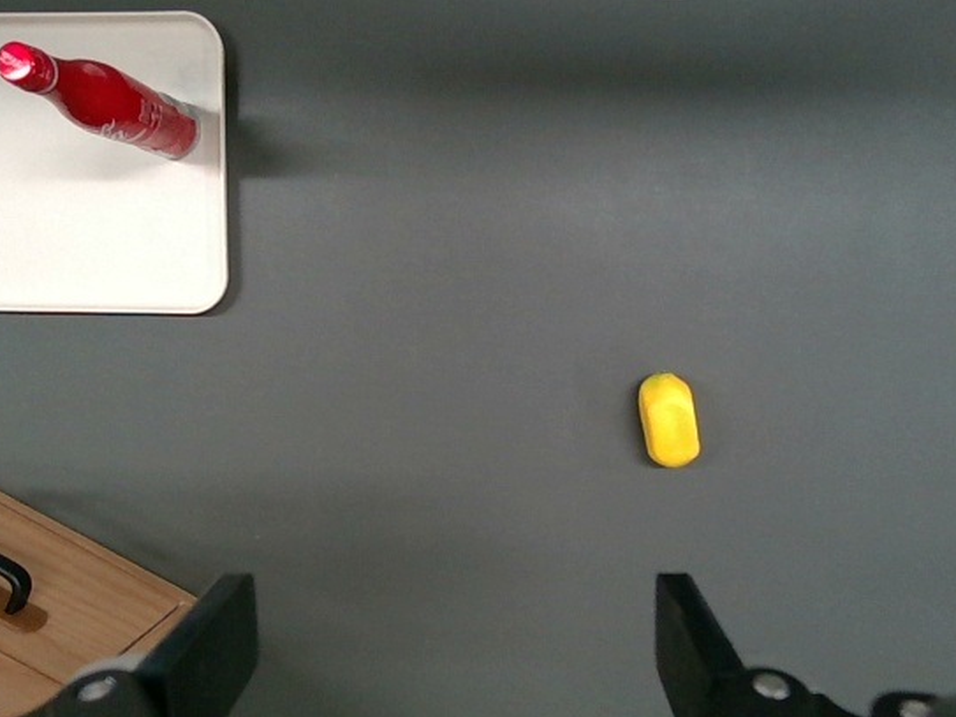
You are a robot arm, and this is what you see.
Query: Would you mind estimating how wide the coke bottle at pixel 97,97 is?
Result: 5.0 cm
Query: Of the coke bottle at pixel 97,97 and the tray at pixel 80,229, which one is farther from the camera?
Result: the tray
